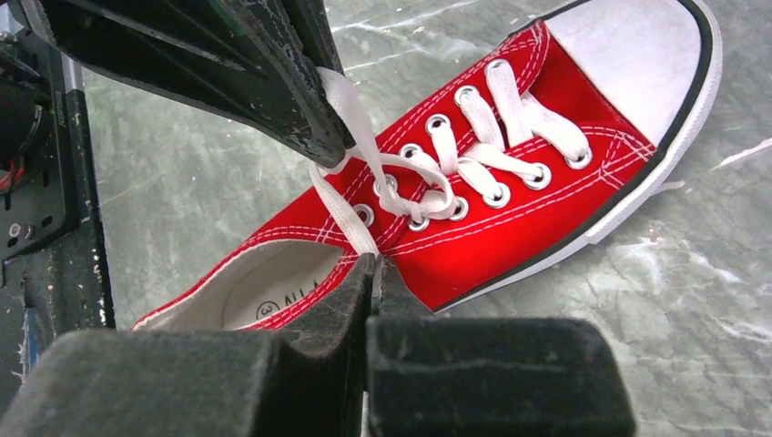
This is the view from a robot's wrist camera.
1. How far in front of the end effector tip, along its axis, is the shoe at (512, 168)? (in inches)
1.0
2. In order to align with the shoe at (512, 168), should the arm translate left or right?
right
